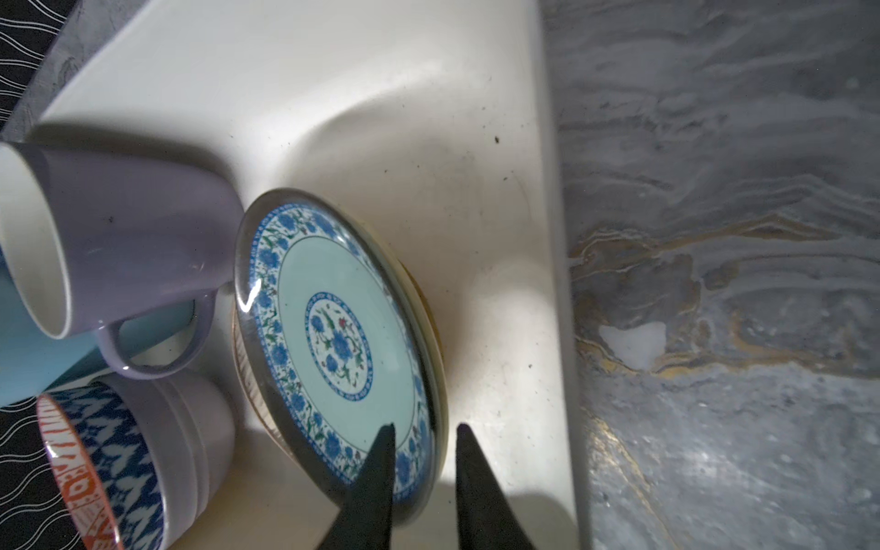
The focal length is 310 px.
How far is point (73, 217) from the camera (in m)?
0.132
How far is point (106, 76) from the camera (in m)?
0.119
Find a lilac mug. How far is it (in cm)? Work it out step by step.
Position in the image: (117, 228)
Edge pixels: (101, 352), (124, 155)
Span in the image = √((124 - 101)² + (352 - 155)²) = 198 px
Physical span ≈ 9.6 cm
Depth = focal length · physical span / span in the image = 310 · 9.6 / 198 = 15.0 cm
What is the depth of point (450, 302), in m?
0.146
